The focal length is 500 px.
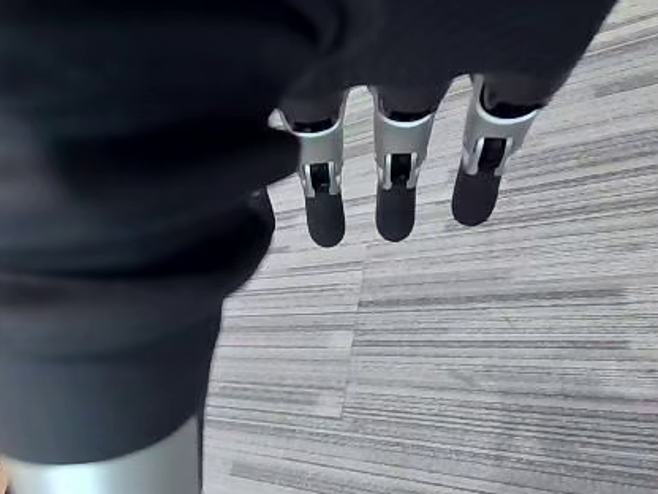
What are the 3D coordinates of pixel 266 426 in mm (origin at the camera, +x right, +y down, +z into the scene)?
(-93, 266, 712)

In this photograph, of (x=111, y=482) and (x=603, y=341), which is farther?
(x=603, y=341)

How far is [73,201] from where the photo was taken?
48 millimetres

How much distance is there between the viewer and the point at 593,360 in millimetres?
537

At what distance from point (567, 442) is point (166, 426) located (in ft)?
1.820

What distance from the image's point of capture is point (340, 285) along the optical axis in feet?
2.472

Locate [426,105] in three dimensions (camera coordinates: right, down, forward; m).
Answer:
(0.026, -0.038, 0.144)

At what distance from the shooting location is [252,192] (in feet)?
0.210

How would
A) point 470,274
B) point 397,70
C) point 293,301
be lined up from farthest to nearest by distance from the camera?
point 293,301
point 470,274
point 397,70

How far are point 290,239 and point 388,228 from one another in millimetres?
661

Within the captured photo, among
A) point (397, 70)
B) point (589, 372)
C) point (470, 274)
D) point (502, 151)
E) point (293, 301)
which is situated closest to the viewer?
point (397, 70)

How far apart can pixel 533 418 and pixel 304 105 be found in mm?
516

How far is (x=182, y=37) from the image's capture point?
0.048 meters

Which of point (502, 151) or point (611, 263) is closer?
point (502, 151)

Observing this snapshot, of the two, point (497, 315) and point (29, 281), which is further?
point (497, 315)

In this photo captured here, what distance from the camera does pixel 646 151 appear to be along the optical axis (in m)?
0.603

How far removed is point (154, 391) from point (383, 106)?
0.109 meters

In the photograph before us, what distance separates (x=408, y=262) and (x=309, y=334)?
18.4cm

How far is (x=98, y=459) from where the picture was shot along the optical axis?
6.3cm

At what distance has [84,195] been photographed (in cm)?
4.9

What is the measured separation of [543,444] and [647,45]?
0.499 meters

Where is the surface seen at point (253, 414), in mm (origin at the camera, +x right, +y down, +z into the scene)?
(-115, 255, 735)

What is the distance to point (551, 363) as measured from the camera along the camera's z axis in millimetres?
555
